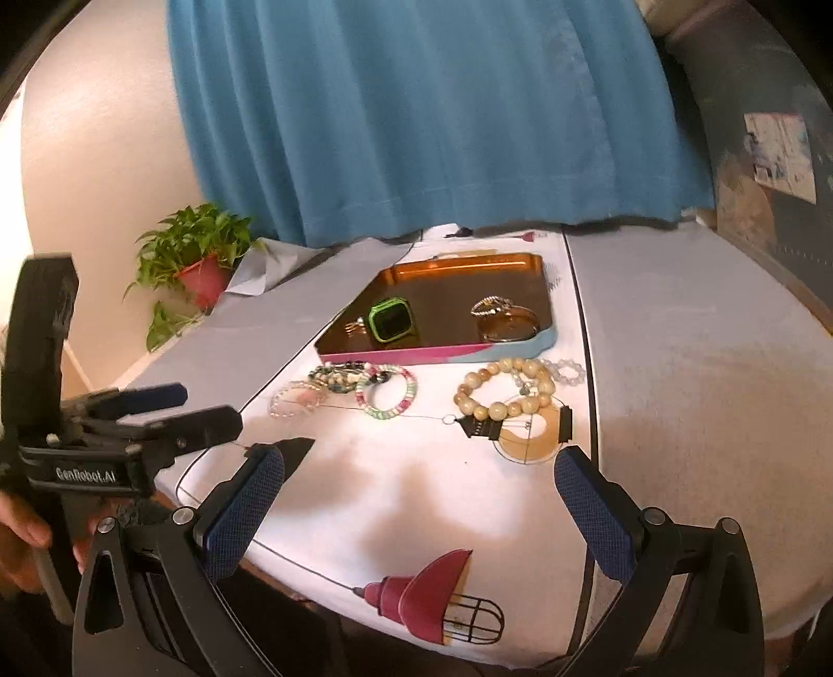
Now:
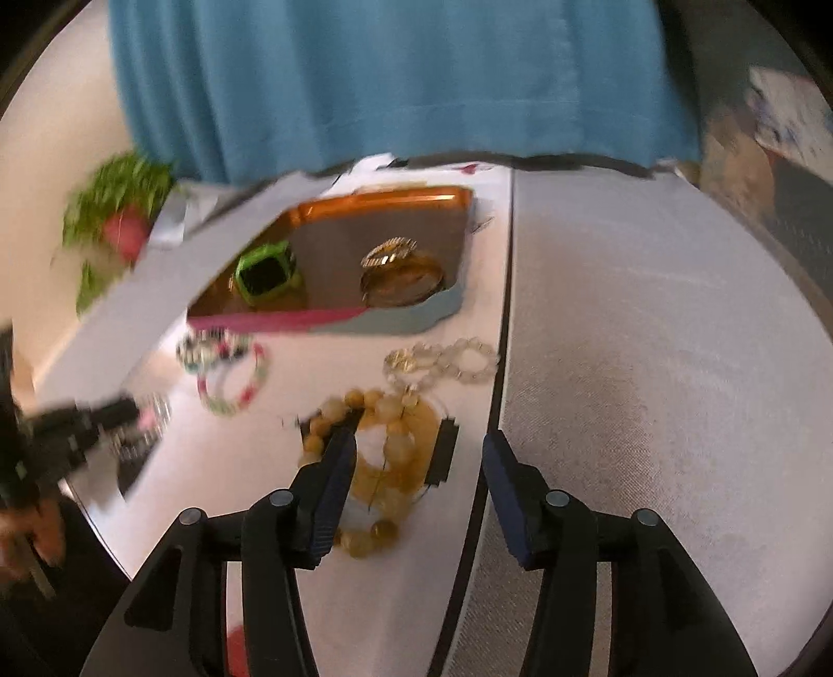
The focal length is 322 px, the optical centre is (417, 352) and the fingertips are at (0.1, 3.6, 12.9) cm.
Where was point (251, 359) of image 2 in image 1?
[400, 380]
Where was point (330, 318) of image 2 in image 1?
[460, 352]
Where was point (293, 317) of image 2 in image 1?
[424, 352]
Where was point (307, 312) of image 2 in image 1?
[436, 348]
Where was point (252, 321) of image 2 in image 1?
[387, 355]
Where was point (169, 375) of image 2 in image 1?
[313, 393]
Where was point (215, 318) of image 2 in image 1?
[349, 354]
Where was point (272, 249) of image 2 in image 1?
[400, 300]
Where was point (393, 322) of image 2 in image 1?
[511, 352]
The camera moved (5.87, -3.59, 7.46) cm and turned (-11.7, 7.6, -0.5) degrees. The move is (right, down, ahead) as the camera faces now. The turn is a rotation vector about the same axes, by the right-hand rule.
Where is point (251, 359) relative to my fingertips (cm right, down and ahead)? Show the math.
Match in image 1: (400, 380)
Lens distortion: too large to triangulate
Estimated depth ≈ 19.7 cm
Right of the camera ≈ -11.3 cm
Down from the camera ≈ 0.5 cm
Offset = (right, down, depth) − fingertips = (-11.3, 0.5, 19.7) − (0.1, 3.6, 12.9) = (-11.4, -3.1, 6.8) cm
Between the fingers? no
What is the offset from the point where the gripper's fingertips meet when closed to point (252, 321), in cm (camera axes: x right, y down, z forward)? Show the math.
Match in image 1: (387, 355)
Lens distortion: too large to triangulate
Estimated depth ≈ 20.7 cm
Right of the camera ≈ -11.8 cm
Down from the camera ≈ -2.2 cm
Offset = (right, down, depth) − fingertips = (-11.8, -2.2, 20.7) − (0.1, 3.6, 12.9) = (-11.9, -5.8, 7.8) cm
Between the fingers? no
